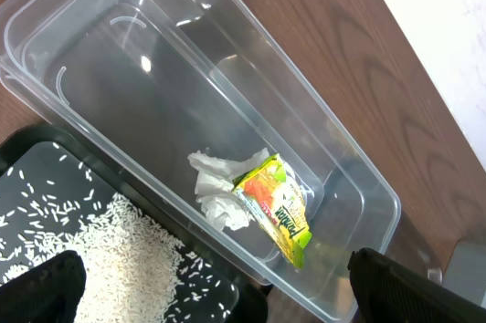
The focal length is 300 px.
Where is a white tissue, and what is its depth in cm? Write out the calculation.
Pixel: (226, 213)
Edge pixels: (229, 160), (232, 229)
Size in the image = sqrt((232 - 229)^2 + (229 - 160)^2) = 69 px
True size: about 6.5 cm
Distance = focal length * true size / size in the image = 300 * 6.5 / 69 = 28.3 cm
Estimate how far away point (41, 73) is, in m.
0.231
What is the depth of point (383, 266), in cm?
7.9
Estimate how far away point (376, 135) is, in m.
0.423
